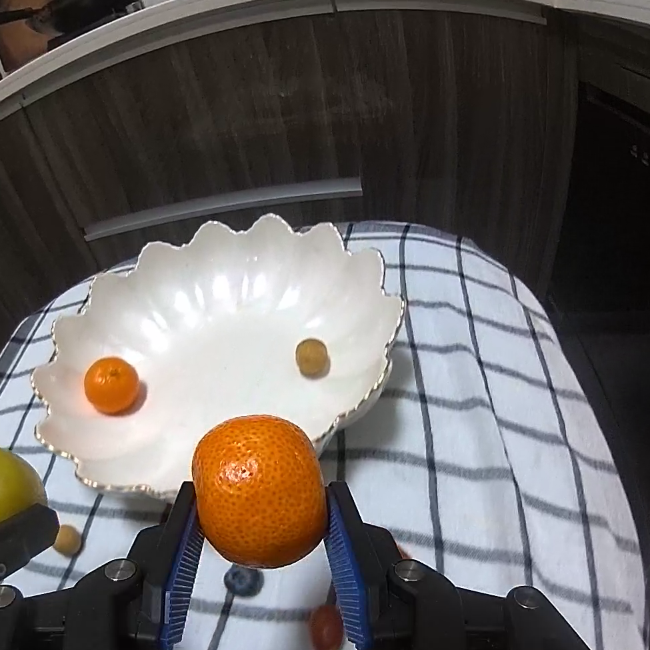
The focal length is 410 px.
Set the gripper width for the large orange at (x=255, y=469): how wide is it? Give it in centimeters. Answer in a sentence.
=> A gripper closing on the large orange at (x=255, y=469) needs an opening of about 3.3 cm.
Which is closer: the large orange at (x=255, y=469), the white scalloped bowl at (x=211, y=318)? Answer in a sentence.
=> Of the large orange at (x=255, y=469) and the white scalloped bowl at (x=211, y=318), nearest the camera position is the large orange.
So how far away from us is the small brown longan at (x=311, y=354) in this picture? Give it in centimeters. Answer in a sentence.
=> The range from the camera to the small brown longan at (x=311, y=354) is 29.9 cm.
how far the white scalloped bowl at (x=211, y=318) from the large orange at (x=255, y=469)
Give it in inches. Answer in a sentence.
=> The straight-line distance between the white scalloped bowl at (x=211, y=318) and the large orange at (x=255, y=469) is 12.0 in.
